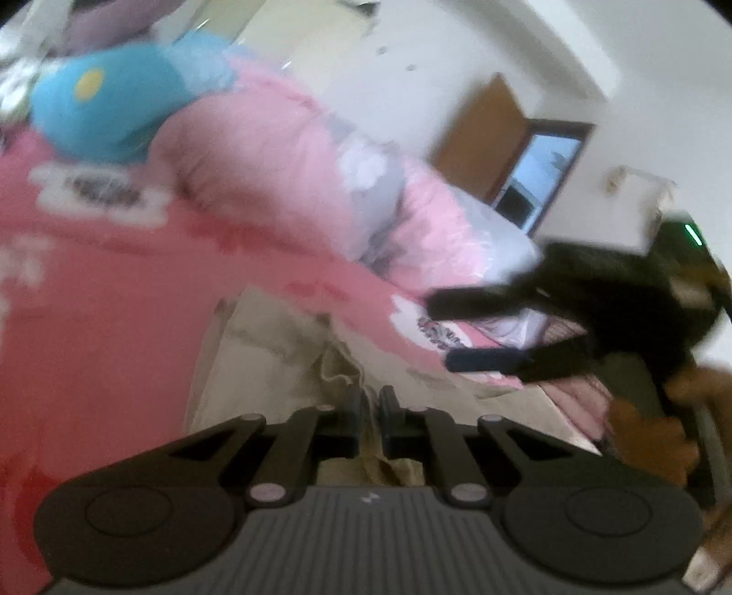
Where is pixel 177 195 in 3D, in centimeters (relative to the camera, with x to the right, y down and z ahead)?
(-31.1, -19.3, 47.0)

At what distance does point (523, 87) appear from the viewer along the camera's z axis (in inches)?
91.57

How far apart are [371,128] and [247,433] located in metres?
2.615

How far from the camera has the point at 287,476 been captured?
6.5cm

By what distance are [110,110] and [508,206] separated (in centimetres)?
300.0

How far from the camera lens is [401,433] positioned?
0.307 ft

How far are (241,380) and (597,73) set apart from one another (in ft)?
9.407

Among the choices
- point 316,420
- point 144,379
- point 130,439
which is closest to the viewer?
point 316,420

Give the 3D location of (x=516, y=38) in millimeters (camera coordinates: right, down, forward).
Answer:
(1227, -2274, 1928)

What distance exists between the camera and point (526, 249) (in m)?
0.710

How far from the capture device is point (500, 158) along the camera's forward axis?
8.305 ft

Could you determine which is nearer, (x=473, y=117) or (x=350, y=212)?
(x=350, y=212)

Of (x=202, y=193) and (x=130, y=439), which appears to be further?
(x=202, y=193)

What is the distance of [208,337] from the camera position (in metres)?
0.242

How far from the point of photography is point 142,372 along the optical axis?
0.575 ft

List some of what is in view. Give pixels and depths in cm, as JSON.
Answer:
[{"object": "beige garment", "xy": [275, 339], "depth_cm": 24.5}]

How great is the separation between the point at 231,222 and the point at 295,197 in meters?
0.110

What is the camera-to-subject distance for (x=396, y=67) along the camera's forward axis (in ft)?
6.872
